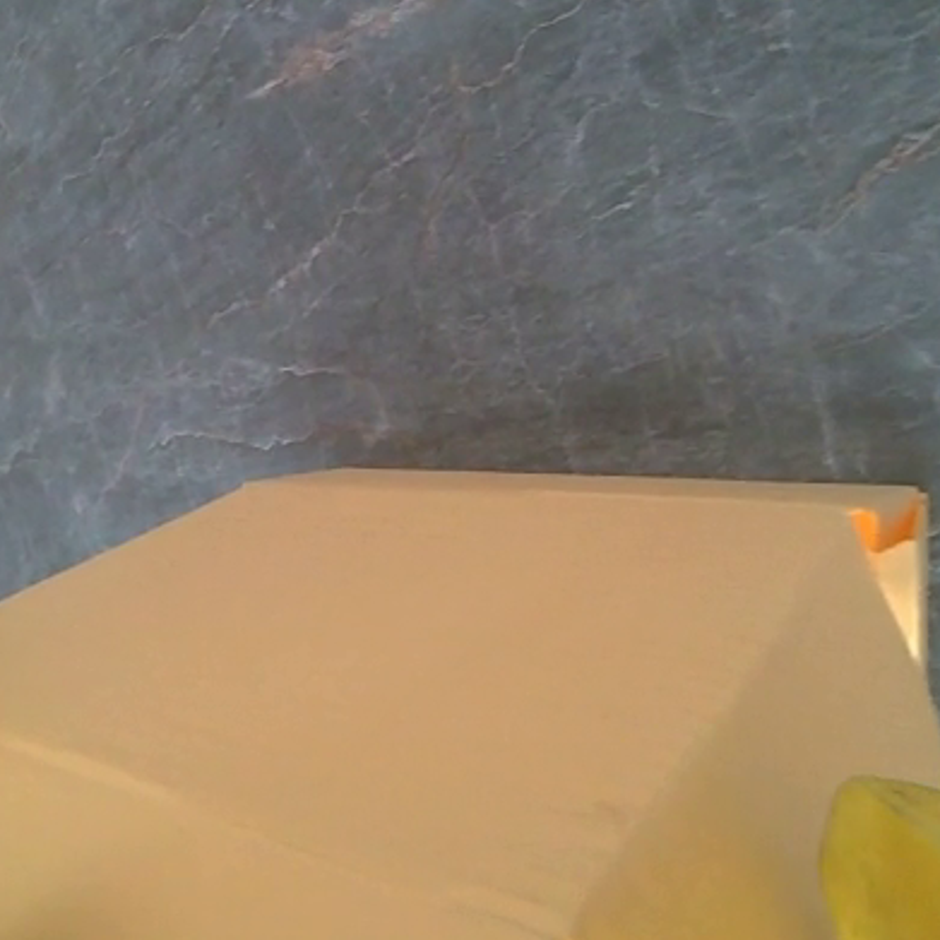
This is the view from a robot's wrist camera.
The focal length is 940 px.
Query: Is the fingertip distance to the paper box @ (414, 667) shorter than 30 millimetres?
Result: No
